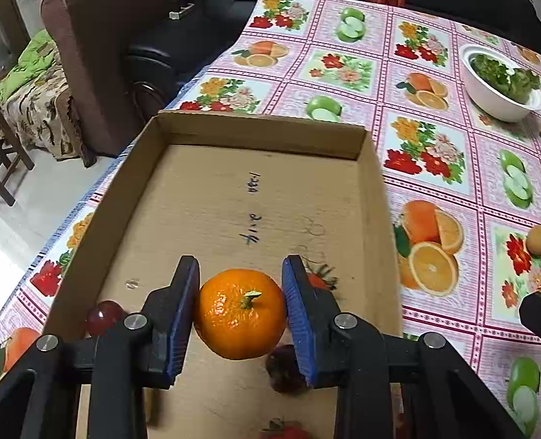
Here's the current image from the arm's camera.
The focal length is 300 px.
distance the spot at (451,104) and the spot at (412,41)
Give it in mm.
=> 144 mm.
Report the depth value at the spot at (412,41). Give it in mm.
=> 389 mm.
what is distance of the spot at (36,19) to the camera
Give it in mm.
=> 1779 mm.
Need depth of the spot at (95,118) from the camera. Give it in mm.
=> 1172 mm.
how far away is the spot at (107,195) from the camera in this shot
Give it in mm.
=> 207 mm.
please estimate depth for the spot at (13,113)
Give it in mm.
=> 1275 mm.
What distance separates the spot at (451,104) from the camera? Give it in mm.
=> 333 mm.
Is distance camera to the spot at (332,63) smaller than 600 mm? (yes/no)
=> Yes.
